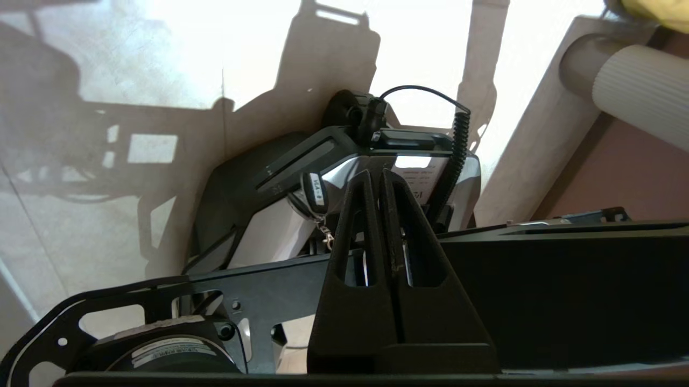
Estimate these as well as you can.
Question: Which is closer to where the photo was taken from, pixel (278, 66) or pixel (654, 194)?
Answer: Pixel (278, 66)

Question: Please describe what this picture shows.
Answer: A black gripper and parts of a robot's frame are seen from above, with a grey and black device with a coiled cable beneath them and strong shadows cast across a pale floor.

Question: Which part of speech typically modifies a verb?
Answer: An adverb typically modifies a verb.

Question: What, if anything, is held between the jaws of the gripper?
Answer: Nothing appears to be held.

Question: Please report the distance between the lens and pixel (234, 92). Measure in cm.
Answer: 57.2 cm

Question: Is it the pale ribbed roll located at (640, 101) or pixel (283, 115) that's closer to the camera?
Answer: Pixel (283, 115)

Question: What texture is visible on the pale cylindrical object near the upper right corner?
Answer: Its surface is covered with fine parallel ridges.

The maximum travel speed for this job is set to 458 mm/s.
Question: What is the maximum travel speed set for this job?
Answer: 458 mm/s

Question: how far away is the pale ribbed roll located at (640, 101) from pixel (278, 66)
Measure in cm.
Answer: 76.4 cm

